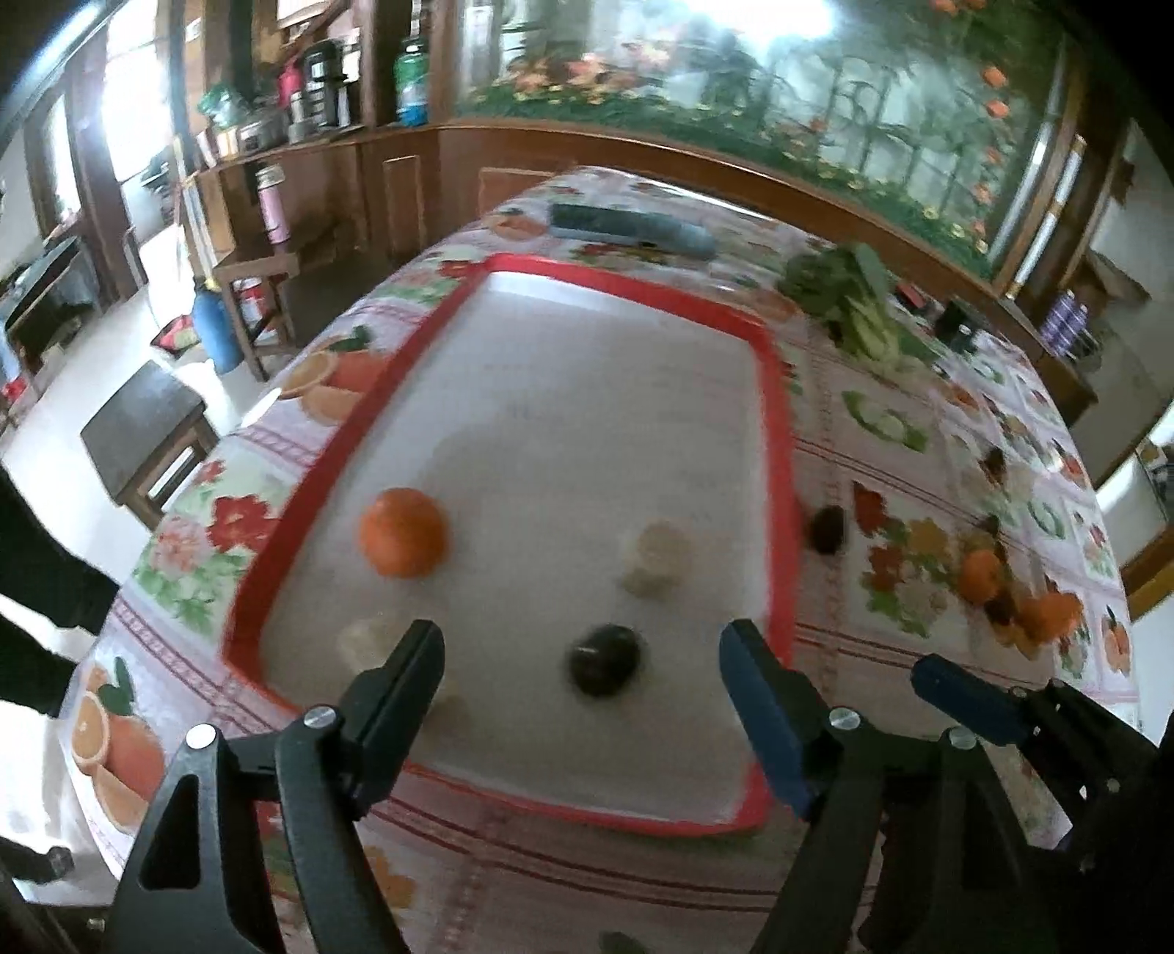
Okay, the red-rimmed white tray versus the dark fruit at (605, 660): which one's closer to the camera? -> dark fruit
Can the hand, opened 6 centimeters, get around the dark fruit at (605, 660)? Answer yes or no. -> Yes
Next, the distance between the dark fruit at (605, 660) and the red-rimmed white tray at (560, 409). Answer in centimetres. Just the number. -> 13.9
